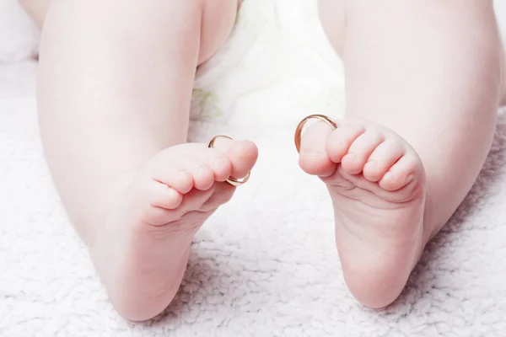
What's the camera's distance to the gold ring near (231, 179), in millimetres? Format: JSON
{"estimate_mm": 392}
